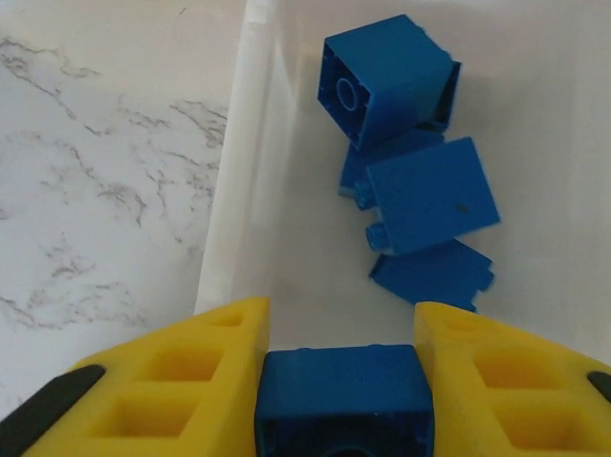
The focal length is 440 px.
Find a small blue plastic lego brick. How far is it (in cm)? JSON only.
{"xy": [388, 79], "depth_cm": 15.2}
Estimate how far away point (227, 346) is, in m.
0.071
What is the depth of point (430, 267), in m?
0.175
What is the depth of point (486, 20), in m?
0.171
